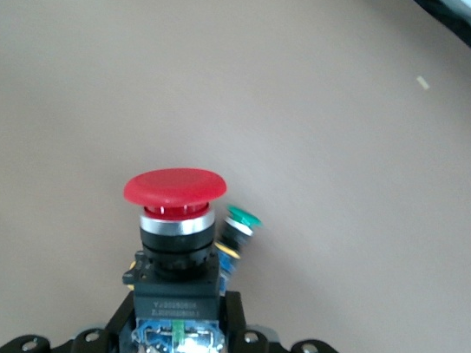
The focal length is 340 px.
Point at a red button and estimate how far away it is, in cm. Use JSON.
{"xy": [173, 192], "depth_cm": 11.9}
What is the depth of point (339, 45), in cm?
36.0
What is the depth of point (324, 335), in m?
0.361
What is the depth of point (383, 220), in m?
0.355
